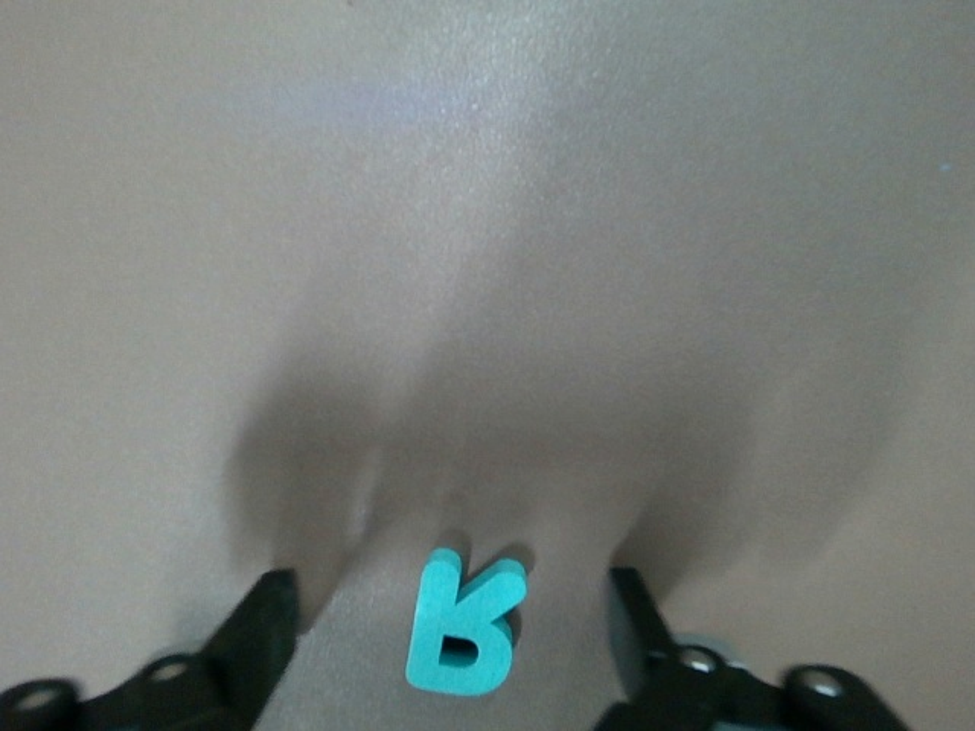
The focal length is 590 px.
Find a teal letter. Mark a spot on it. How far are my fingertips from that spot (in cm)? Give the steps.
Where the fingertips would meet: pixel (451, 582), depth ≈ 16.4 cm
Teal letter: pixel (462, 648), depth ≈ 15.0 cm
Ahead = object depth - fingertip depth = 15.0 - 16.4 = -1.4 cm
Right of the fingertips ≈ 0.4 cm
Down from the fingertips ≈ 1.2 cm
Distance = sqrt(ahead^2 + right^2 + down^2) = sqrt((-1.4)^2 + 0.4^2 + 1.2^2) = 1.9 cm
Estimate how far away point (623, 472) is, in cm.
14.6
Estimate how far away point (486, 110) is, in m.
0.134
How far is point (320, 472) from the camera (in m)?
0.146
